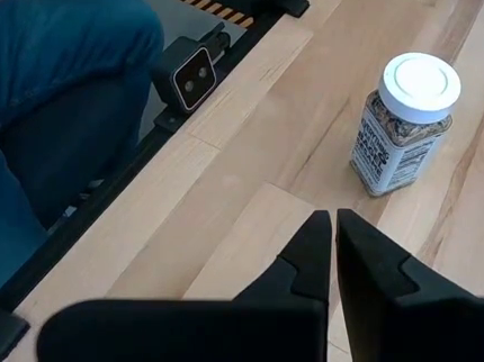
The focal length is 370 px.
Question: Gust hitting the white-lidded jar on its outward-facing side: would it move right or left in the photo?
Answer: left

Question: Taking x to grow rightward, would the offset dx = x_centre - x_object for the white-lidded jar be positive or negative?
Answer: negative

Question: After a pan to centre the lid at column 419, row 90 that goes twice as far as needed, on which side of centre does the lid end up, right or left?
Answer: left

